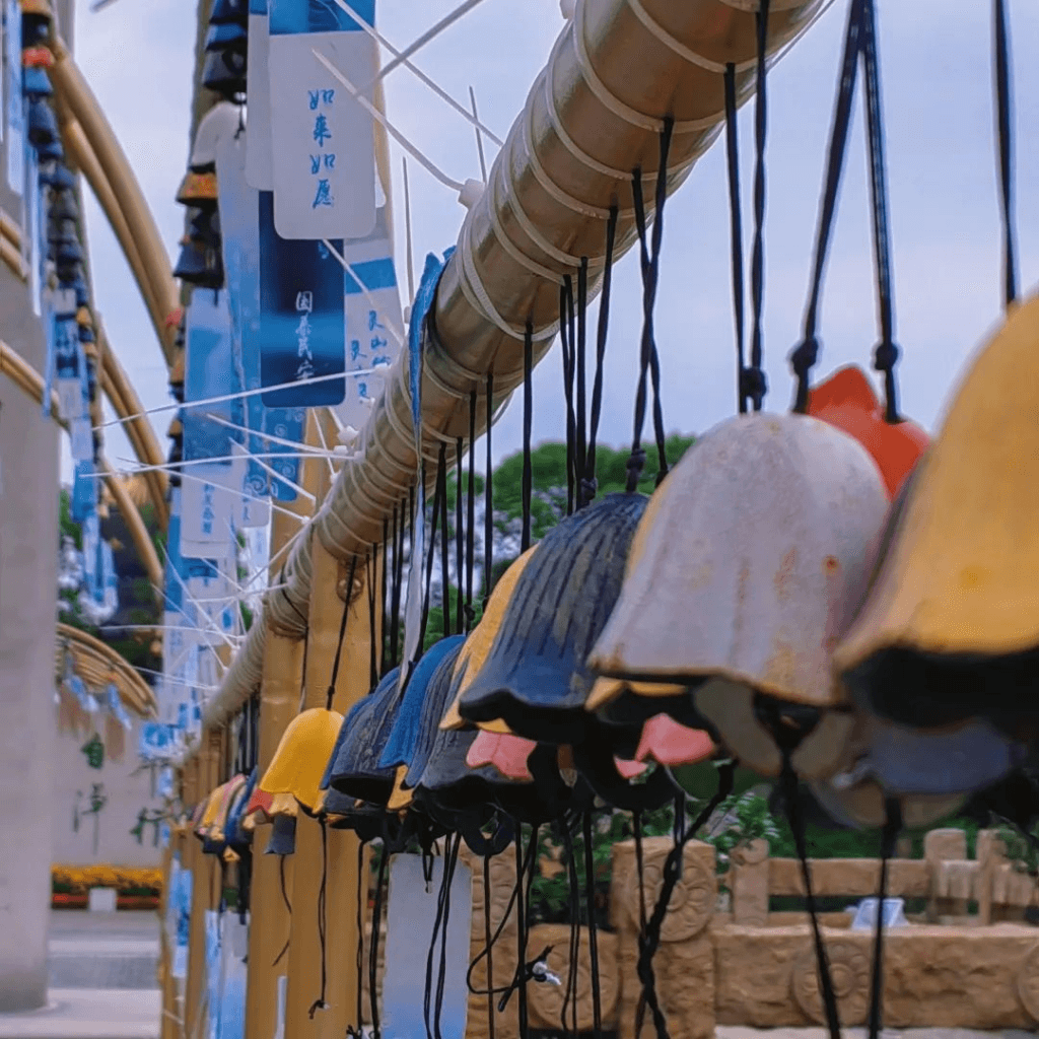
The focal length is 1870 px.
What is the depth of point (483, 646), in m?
1.45
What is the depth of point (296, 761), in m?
3.16
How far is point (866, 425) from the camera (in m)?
1.10
